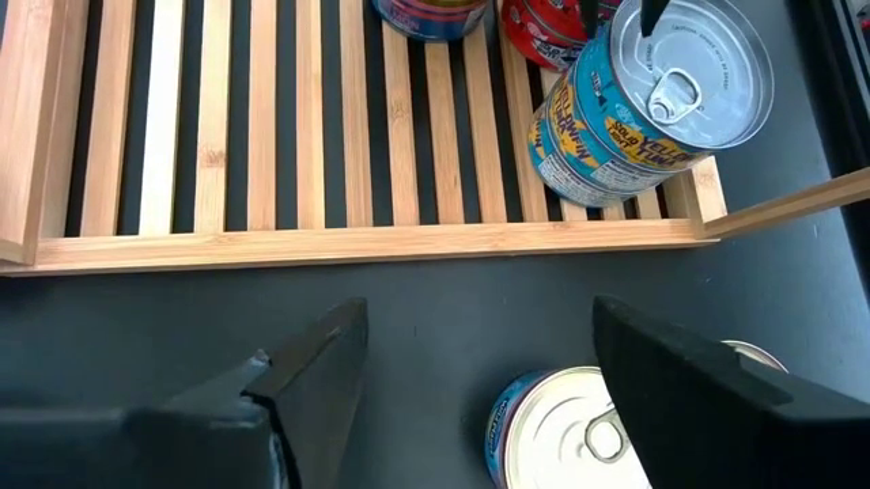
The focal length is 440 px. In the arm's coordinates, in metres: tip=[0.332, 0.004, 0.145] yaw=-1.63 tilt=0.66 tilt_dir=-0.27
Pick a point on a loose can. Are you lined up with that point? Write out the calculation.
Loose can: pixel (571, 435)
Going straight down, the gripper lands at: (408, 350)
Gap right in the image: about 0.079 m
Gap up in the image: about -0.041 m
Image right, in the arm's axes = (cos(yaw), sin(yaw)) = (cos(-1.63), sin(-1.63)) = (-0.059, -0.998)
Image up, in the arm's axes = (-sin(yaw), cos(yaw)) = (0.998, -0.059)
Move = gap right * image right + gap up * image up = 0.079 * (-0.059, -0.998) + (-0.041) * (0.998, -0.059) = (-0.046, -0.076) m
New position = tip + move = (0.332, 0.004) + (-0.046, -0.076) = (0.286, -0.072) m
Length of the move = sqrt((-0.046)^2 + (-0.076)^2) = 0.089 m
Lined up (within 0.02 m)? 0.089 >= 0.02, so no
